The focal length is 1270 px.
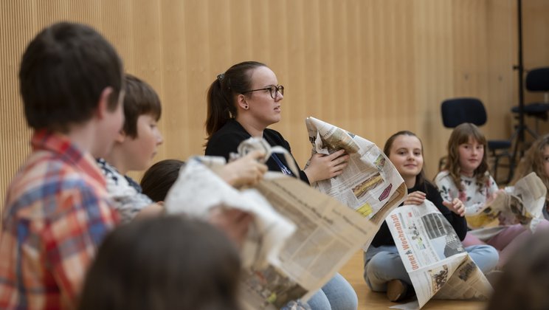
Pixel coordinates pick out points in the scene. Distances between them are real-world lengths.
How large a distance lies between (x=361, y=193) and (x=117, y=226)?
3620mm

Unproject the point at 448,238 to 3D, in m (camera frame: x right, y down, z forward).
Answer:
(0.97, 0.46, 7.07)

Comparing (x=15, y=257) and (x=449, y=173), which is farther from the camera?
(x=449, y=173)

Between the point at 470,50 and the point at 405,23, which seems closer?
the point at 405,23

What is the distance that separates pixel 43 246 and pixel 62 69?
1.19 feet

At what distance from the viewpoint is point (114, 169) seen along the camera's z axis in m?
3.32

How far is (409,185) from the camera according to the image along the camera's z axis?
24.7ft

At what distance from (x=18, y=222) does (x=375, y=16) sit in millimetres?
11973

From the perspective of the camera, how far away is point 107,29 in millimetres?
8417

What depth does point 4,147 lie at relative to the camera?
7.30 meters

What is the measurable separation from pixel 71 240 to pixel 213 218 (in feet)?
1.21

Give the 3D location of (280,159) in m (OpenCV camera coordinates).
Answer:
(0.03, 0.02, 5.61)

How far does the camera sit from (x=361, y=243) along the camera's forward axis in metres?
3.18

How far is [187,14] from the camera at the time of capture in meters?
9.66

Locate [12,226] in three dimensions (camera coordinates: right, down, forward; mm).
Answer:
(-489, 134, 2370)

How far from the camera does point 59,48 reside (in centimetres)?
247

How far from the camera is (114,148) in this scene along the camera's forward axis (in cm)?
338

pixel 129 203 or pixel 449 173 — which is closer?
pixel 129 203

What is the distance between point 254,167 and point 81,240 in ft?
2.49

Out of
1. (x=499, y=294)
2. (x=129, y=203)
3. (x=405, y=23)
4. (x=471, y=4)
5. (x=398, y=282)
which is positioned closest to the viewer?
(x=499, y=294)

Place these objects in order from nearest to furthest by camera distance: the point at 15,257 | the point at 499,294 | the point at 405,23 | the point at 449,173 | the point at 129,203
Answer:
the point at 499,294
the point at 15,257
the point at 129,203
the point at 449,173
the point at 405,23

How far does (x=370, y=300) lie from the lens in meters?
7.37

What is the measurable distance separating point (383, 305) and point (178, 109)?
297 cm
